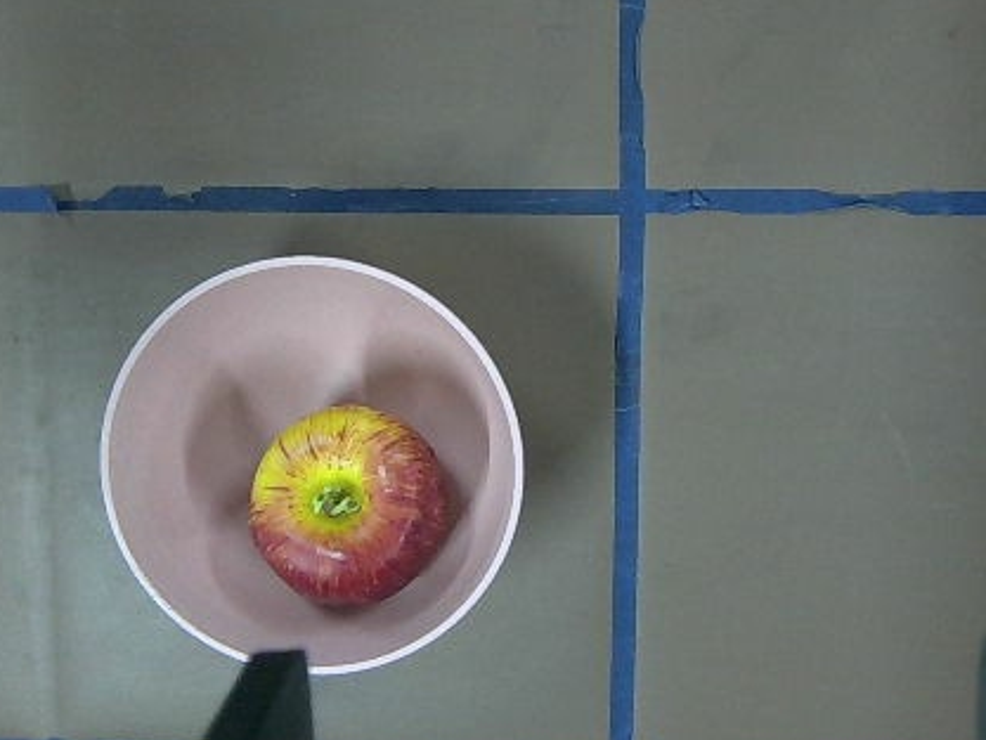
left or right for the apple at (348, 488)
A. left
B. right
A. left
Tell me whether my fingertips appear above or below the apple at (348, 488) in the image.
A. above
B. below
B. below
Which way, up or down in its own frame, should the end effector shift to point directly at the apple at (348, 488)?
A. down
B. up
A. down
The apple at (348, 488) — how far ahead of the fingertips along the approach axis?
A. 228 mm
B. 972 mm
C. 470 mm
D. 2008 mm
A. 228 mm
